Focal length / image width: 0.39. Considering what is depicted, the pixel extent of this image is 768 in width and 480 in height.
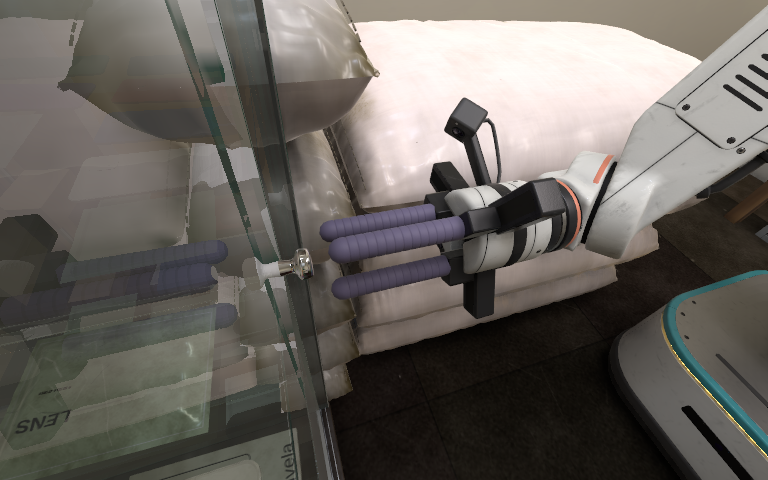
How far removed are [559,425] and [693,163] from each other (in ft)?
2.388

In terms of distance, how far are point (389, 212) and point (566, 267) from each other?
0.613 m

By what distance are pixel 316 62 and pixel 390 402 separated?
73.8cm

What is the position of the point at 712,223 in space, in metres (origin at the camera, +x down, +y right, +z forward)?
(-0.067, 1.331, 1.284)

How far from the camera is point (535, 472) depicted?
2.207ft

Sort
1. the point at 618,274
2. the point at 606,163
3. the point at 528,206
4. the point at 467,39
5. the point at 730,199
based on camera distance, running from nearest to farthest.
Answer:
1. the point at 528,206
2. the point at 606,163
3. the point at 467,39
4. the point at 618,274
5. the point at 730,199

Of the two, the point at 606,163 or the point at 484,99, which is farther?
the point at 484,99

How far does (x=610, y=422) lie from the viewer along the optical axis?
75.1 cm

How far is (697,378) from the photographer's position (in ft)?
1.920

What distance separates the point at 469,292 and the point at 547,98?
1.077 feet

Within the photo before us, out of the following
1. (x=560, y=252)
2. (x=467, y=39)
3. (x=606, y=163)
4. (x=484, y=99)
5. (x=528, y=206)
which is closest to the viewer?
(x=528, y=206)

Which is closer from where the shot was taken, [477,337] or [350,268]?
[350,268]

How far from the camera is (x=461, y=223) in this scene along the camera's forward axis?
217mm

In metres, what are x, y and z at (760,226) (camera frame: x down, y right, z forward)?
(-0.055, 1.542, 1.298)

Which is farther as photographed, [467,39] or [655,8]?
[655,8]

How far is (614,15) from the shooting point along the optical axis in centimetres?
104.2

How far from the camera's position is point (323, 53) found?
0.182 m

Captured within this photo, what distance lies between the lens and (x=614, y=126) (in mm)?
444

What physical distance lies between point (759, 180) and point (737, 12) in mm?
825

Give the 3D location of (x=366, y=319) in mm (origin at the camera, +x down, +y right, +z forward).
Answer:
(149, -33, 595)

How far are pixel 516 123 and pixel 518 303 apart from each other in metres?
0.550

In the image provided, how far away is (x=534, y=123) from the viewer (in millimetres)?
413

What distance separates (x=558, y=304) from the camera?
37.81 inches
